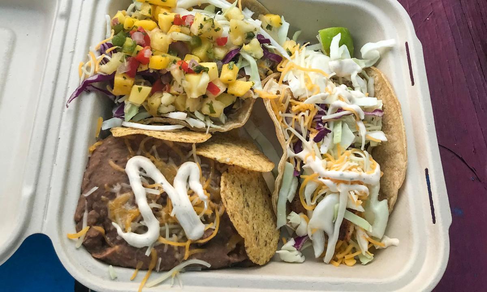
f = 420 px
the taco located at [335, 148] overall length = 145 millimetres.
the taco located at [335, 148]_width = 75 millimetres.
object width the corn tortilla shell located at [380, 153] = 74 millimetres.
